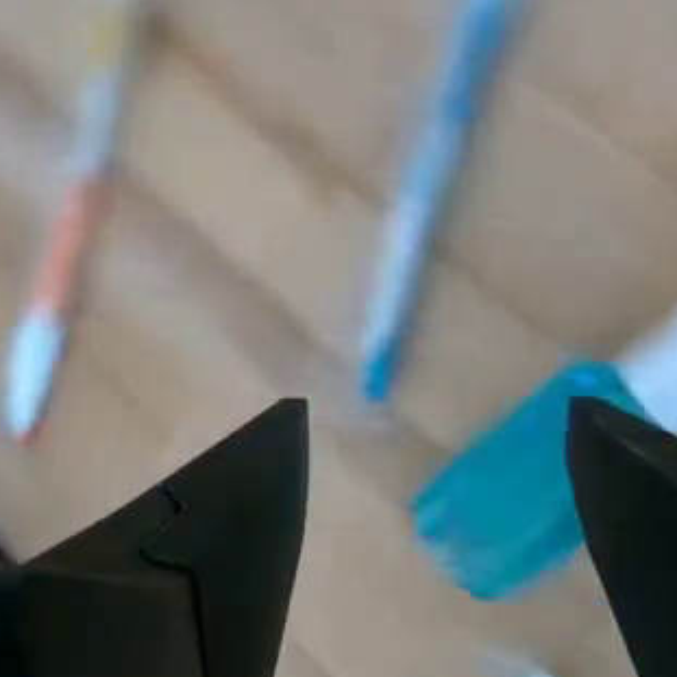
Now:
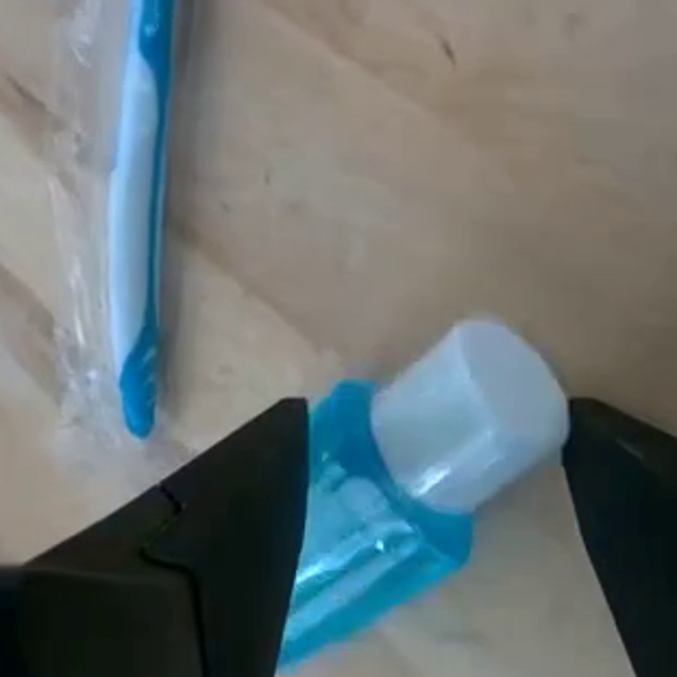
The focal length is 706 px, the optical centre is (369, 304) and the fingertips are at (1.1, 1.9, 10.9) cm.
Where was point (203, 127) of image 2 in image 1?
[467, 172]
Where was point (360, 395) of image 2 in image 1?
[602, 370]
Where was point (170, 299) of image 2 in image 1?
[421, 301]
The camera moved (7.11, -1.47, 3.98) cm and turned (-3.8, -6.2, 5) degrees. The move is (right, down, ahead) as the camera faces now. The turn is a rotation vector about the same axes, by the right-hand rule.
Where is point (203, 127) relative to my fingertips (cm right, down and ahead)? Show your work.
Match in image 1: (467, 172)
Lens distortion: small
Corrected for the turn = (467, 172) rotated by (3.8, 6.2, -5) degrees = (534, 108)
Shift in x = 534 - 203 = 331 px
Pixels from centre = 534 - 369 = 165 px
Depth = (focal length × move right - pixels from centre × move ahead) / shift = (706 × 7.11 - 165 × 3.98) / 331 = (5019.66 - 656.7) / 331 = 4362.96 / 331 = 13.2 cm
Right of the camera = (x - centre x) × depth / focal length = (203 - 369) × 13.2 / 706 = -3.1 cm
Down from the camera = (y - centre y) × depth / focal length = (127 - 304) × 13.2 / 706 = -3.3 cm
From the fingertips = (right, down, depth) - fingertips = (-3.1, -3.3, 13.2) - (1.1, 1.9, 10.9) = (-4.2, -5.2, 2.3) cm
If I closed now, would that point be between the fingertips? no
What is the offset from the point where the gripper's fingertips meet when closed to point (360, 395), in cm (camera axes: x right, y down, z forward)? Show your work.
Match in image 1: (602, 370)
Lens distortion: small
Corrected for the turn = (602, 370) rotated by (3.8, 6.2, -5) degrees = (692, 300)
Shift in x = 692 - 360 = 332 px
Pixels from centre = 692 - 369 = 323 px
Depth = (focal length × move right - pixels from centre × move ahead) / shift = (706 × 7.11 - 323 × 3.98) / 332 = (5019.66 - 1285.54) / 332 = 3734.12 / 332 = 11.2 cm
Right of the camera = (x - centre x) × depth / focal length = (360 - 369) × 11.2 / 706 = -0.1 cm
Down from the camera = (y - centre y) × depth / focal length = (395 - 304) × 11.2 / 706 = 1.4 cm
From the fingertips = (right, down, depth) - fingertips = (-0.1, 1.4, 11.2) - (1.1, 1.9, 10.9) = (-1.2, -0.5, 0.3) cm
If I closed now, would that point be between the fingertips? yes
